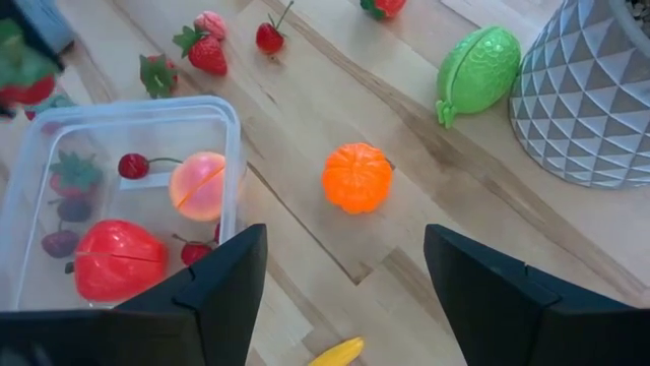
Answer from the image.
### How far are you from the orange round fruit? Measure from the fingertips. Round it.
5 inches

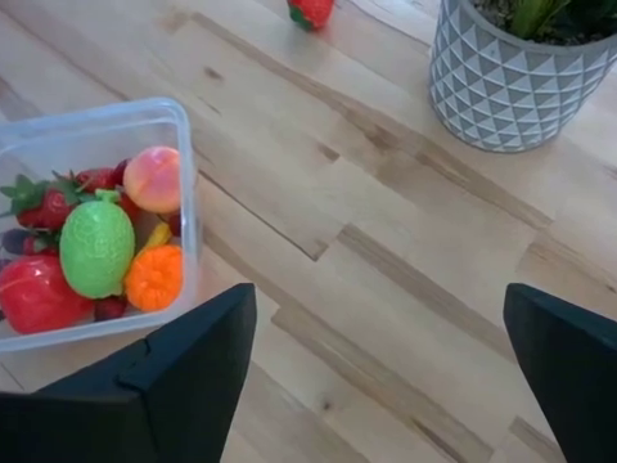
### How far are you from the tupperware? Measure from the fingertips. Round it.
11 inches

